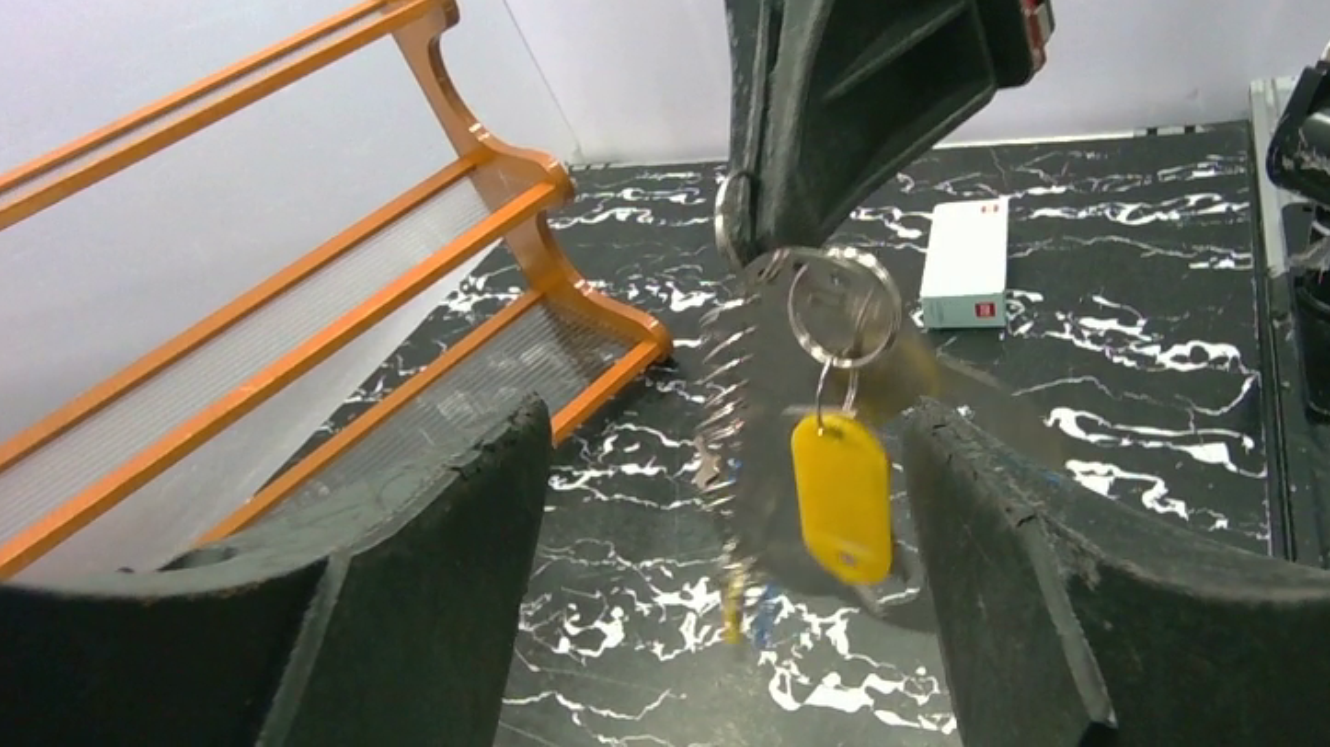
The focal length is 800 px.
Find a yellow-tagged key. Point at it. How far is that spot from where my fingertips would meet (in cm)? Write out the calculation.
Where the fingertips would meet: pixel (723, 408), depth ≈ 14.9 cm
Yellow-tagged key: pixel (839, 453), depth ≈ 15.0 cm
Ahead = object depth - fingertip depth = 15.0 - 14.9 = 0.1 cm
Right of the fingertips ≈ 2.2 cm
Down from the fingertips ≈ 0.9 cm
Straight-line distance = √(ahead² + right² + down²) = √(0.1² + 2.2² + 0.9²) = 2.4 cm
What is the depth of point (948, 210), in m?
0.61
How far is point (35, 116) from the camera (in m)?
0.54
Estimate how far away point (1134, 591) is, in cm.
6.2
